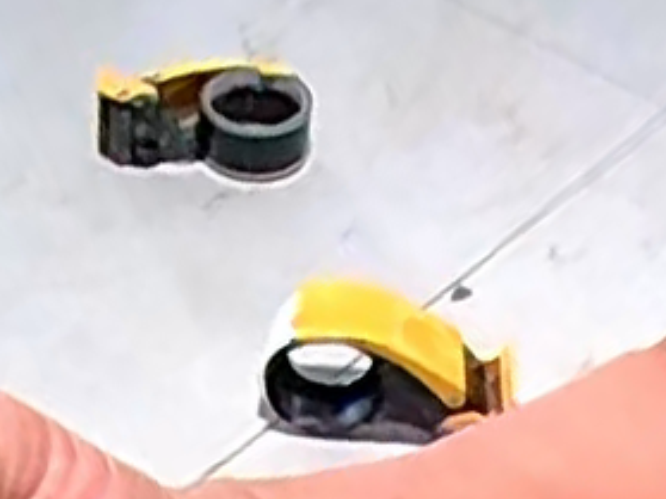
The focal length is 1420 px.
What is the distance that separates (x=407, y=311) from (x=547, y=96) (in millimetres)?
733

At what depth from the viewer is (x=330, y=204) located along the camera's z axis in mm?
1350

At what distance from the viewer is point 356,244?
128.6cm

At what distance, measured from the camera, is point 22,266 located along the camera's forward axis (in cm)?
117.0

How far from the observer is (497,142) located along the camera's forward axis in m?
1.60

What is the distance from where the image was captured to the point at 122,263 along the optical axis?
1235 mm

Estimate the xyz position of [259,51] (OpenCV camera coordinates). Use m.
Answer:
(-0.081, -0.217, 1.558)

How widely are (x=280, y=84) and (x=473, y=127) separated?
237 millimetres

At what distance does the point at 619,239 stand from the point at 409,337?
388mm

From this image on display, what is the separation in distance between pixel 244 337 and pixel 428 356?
208 mm

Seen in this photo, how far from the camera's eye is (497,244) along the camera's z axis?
1.28 m

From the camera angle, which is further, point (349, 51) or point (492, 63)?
point (492, 63)

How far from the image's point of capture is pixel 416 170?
58.35 inches

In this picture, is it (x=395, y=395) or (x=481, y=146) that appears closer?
(x=395, y=395)

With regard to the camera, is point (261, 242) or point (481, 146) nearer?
point (261, 242)

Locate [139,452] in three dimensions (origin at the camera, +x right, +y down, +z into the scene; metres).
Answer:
(-0.146, 0.154, 1.087)

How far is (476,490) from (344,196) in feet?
3.25

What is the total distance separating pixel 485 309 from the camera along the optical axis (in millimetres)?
1182

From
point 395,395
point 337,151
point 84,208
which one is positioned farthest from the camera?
point 337,151

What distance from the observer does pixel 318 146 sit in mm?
1410

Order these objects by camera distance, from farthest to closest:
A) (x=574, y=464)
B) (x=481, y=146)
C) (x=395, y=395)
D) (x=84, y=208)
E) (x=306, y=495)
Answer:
(x=481, y=146) > (x=84, y=208) > (x=395, y=395) > (x=574, y=464) > (x=306, y=495)

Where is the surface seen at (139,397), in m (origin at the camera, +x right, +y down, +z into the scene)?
(-0.150, 0.115, 1.111)

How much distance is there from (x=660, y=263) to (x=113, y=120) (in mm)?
546
